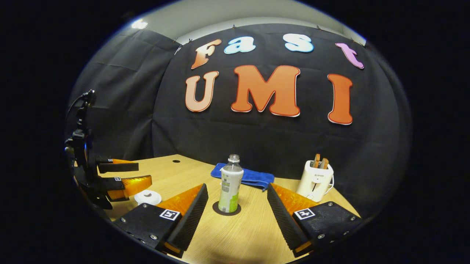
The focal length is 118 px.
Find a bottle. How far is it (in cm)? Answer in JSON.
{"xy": [230, 187], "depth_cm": 25.7}
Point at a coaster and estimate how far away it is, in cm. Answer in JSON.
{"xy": [227, 214], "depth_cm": 26.6}
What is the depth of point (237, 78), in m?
0.564
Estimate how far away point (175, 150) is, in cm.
79.7
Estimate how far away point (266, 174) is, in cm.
53.2
